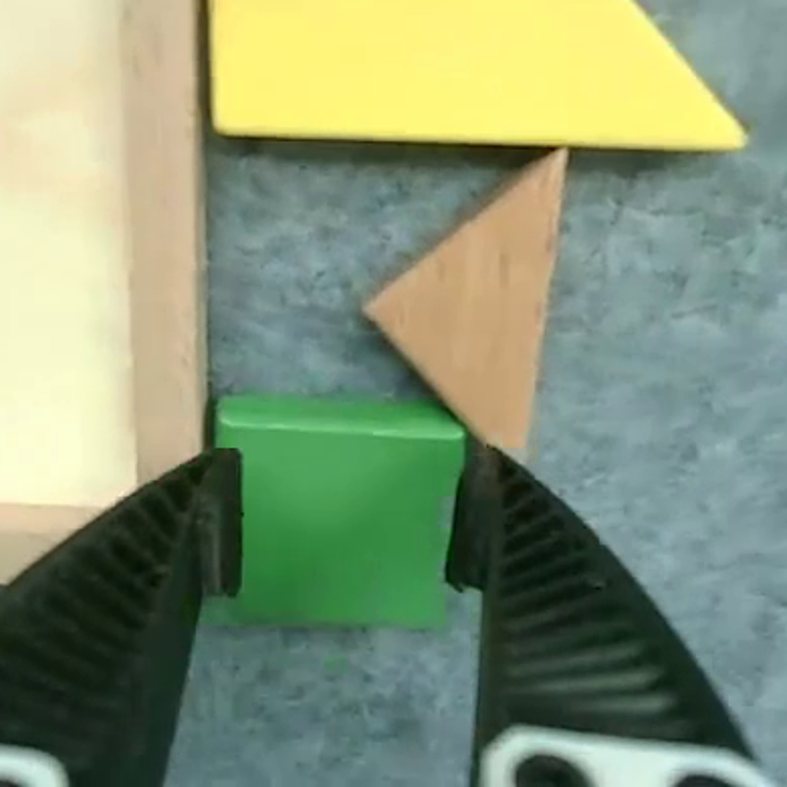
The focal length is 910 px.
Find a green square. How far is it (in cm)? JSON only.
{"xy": [346, 479], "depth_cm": 13.1}
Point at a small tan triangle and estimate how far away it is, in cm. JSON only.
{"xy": [463, 313], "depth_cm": 12.4}
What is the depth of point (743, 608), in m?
0.15
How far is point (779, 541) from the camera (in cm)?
14.4
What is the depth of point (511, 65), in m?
0.11
